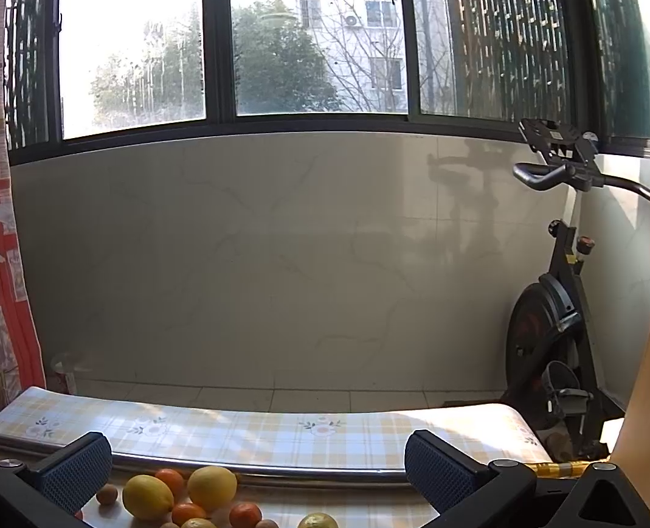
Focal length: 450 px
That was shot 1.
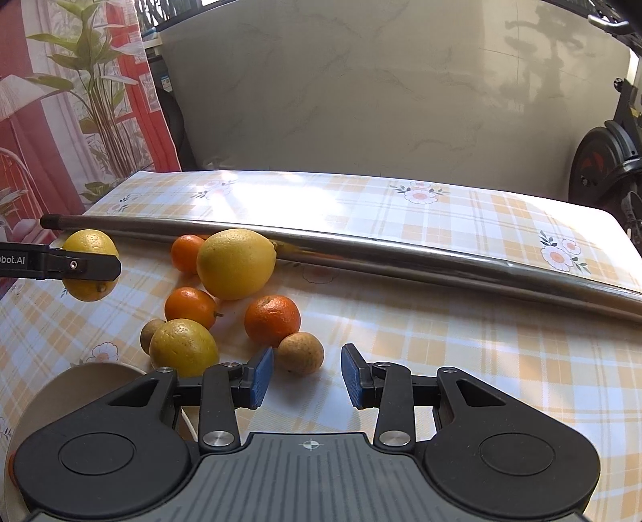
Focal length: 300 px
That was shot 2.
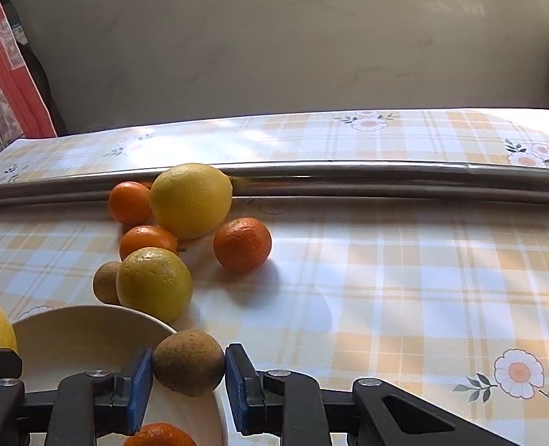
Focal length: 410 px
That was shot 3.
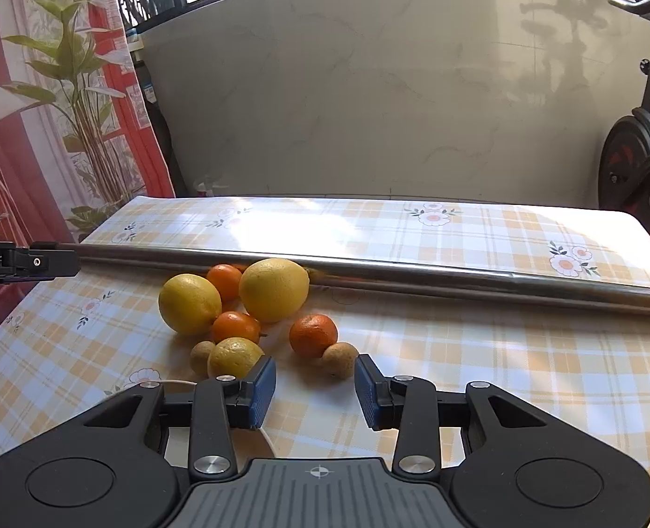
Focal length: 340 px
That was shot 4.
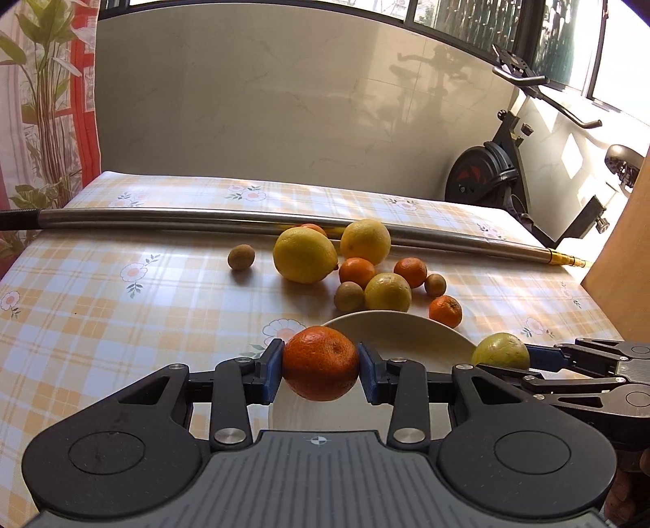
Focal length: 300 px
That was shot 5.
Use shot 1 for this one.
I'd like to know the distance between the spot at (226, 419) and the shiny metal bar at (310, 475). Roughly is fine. Looks like 0.2 m.
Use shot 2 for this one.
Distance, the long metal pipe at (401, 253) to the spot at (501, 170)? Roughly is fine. Somewhere around 1.3 m.
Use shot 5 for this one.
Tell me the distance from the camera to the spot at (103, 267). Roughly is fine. 0.3 m, roughly.
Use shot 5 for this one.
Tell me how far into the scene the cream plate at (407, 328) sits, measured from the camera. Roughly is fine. About 0.3 m from the camera.
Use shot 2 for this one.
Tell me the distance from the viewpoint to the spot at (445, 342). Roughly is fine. Close to 0.2 m.
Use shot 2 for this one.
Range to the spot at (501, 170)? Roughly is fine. Roughly 1.1 m from the viewpoint.
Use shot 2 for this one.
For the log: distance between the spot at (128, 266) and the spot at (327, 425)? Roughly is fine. 0.3 m or so.
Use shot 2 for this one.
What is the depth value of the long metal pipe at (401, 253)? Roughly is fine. That's 0.2 m.
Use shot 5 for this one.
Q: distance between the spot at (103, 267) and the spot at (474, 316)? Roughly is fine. Roughly 0.4 m.
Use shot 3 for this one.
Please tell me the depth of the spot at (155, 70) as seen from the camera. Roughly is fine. I'd say 1.5 m.
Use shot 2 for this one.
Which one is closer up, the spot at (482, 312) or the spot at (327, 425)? The spot at (327, 425) is closer.
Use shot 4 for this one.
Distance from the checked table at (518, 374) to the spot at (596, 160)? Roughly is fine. Close to 1.4 m.
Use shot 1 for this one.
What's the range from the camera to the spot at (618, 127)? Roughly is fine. Its depth is about 1.5 m.
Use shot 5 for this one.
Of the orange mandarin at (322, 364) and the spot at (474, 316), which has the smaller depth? The orange mandarin at (322, 364) is nearer the lens.
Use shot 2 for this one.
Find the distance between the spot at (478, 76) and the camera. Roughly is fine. 0.8 m from the camera.
